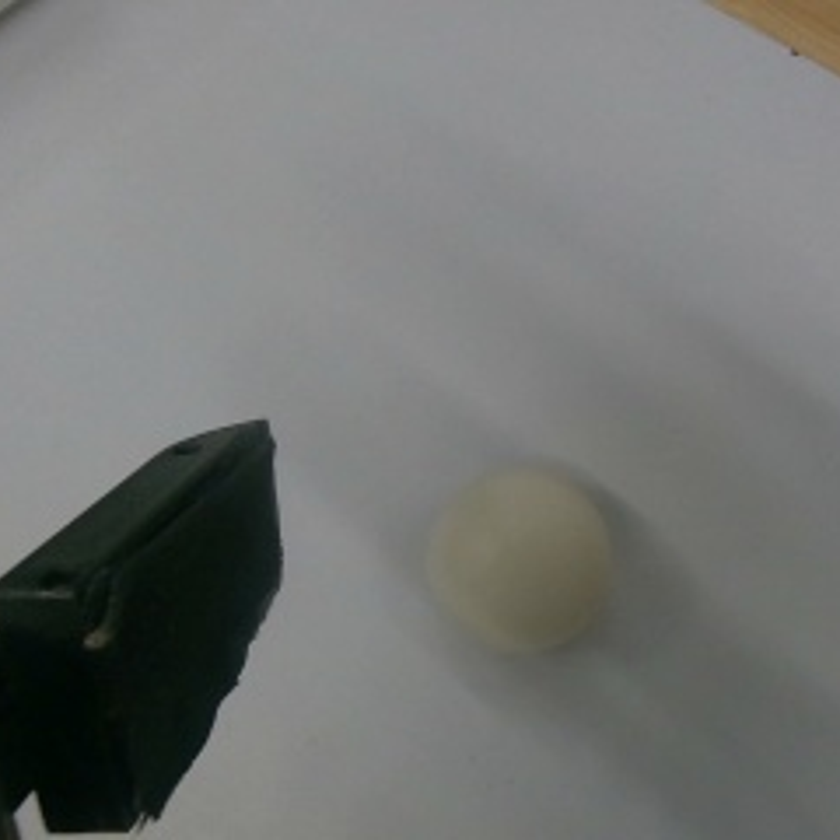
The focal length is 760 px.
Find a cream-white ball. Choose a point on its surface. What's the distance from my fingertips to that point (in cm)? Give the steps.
Where the fingertips would meet: at (587, 463), depth ≈ 11.2 cm
Cream-white ball: at (519, 540), depth ≈ 15.5 cm
Forward = object depth - fingertip depth = 15.5 - 11.2 = 4.3 cm
Right of the fingertips ≈ -1.0 cm
Down from the fingertips ≈ 1.8 cm
Straight-line distance = √(forward² + right² + down²) = √(4.3² + (-1.0)² + 1.8²) = 4.8 cm
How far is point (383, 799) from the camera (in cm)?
17.3
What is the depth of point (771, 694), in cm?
17.9
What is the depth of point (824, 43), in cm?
26.9
